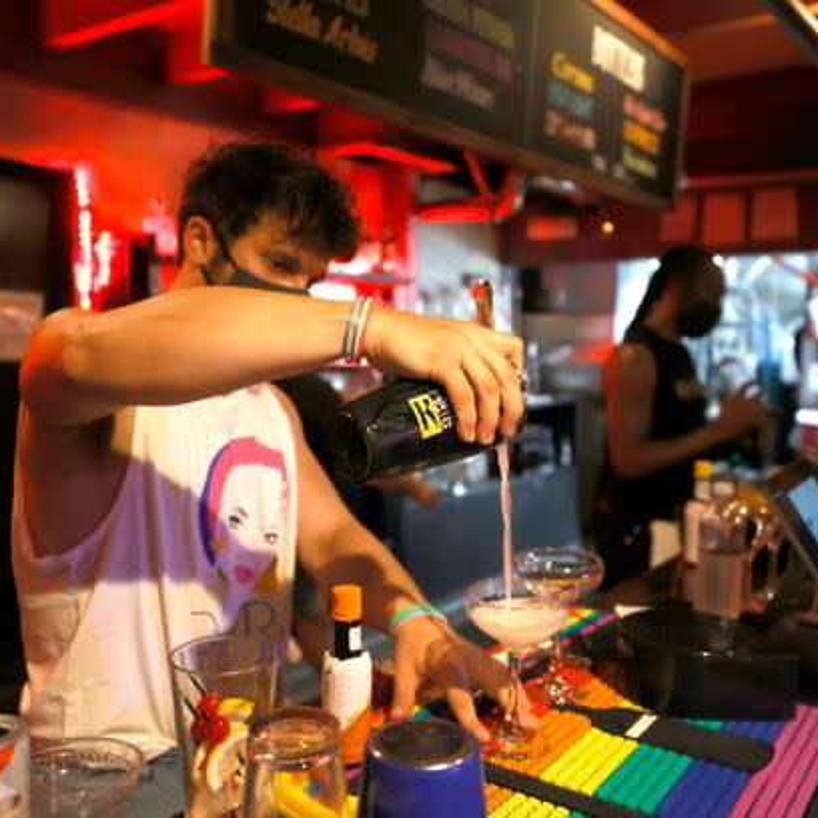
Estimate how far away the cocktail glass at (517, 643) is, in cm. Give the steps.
Edge pixels: (488, 578), (528, 754)
True size: about 24.5 cm
Size in pixels = sqrt((528 - 488)^2 + (754 - 578)^2) = 180 px
Focal length: about 850 px
Distance = focal length * true size / size in pixels = 850 * 24.5 / 180 = 115.7 cm
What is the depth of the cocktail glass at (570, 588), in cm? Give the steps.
Edge pixels: (558, 547), (558, 704)
True size: about 25.9 cm
Size in pixels = 704 - 547 = 157 px
Distance = focal length * true size / size in pixels = 850 * 25.9 / 157 = 140.2 cm
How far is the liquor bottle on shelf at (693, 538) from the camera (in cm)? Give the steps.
Edge pixels: (701, 460), (688, 599)
True size: about 32.2 cm
Size in pixels = sqrt((701 - 688)^2 + (599 - 460)^2) = 140 px
Distance = focal length * true size / size in pixels = 850 * 32.2 / 140 = 195.5 cm
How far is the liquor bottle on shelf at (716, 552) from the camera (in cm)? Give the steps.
Edge pixels: (734, 485), (714, 614)
True size: about 26.2 cm
Size in pixels = sqrt((734 - 714)^2 + (614 - 485)^2) = 131 px
Distance = focal length * true size / size in pixels = 850 * 26.2 / 131 = 170.0 cm
